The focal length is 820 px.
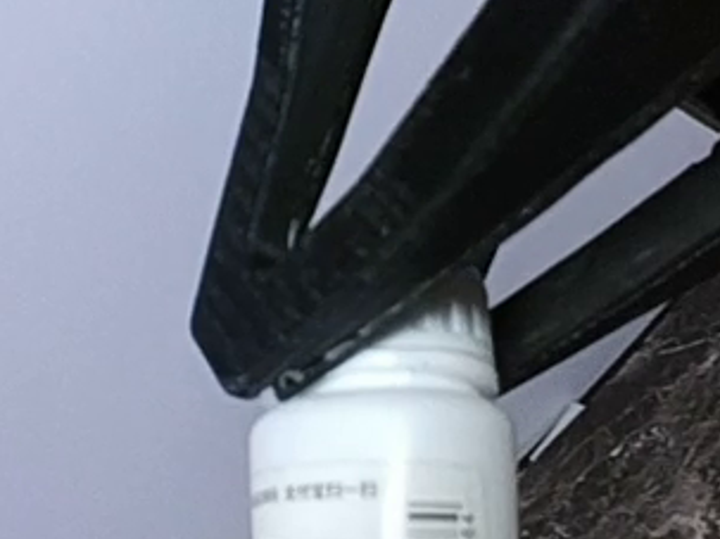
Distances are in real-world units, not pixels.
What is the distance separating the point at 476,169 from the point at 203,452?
570 mm

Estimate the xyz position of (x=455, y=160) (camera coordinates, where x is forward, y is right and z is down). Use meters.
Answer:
(0.067, 0.008, -0.009)

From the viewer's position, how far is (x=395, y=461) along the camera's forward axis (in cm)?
9.0

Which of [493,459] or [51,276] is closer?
[493,459]

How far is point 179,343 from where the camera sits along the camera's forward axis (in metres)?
0.578

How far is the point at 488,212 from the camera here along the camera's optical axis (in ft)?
0.222

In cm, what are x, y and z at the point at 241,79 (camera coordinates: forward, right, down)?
(54.4, -8.2, -12.9)

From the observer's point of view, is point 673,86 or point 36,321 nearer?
point 673,86

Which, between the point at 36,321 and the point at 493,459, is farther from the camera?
the point at 36,321

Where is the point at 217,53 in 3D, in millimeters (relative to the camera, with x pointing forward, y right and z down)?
(536, -98, -146)

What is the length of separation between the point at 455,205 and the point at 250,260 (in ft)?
0.092

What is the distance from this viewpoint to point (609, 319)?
10.0 centimetres

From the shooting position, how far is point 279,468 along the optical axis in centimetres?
9.4

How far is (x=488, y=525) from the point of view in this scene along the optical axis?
0.088m

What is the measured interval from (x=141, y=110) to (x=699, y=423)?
43.2cm

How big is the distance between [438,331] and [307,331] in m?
0.020

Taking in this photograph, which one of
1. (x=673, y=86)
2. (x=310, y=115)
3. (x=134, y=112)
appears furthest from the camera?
(x=134, y=112)

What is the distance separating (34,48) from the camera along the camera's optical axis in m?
0.506

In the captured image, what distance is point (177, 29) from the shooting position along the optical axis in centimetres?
52.6

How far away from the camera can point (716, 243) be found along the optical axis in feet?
0.299

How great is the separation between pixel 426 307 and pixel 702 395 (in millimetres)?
497

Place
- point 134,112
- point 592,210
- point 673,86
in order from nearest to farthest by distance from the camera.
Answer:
1. point 673,86
2. point 134,112
3. point 592,210
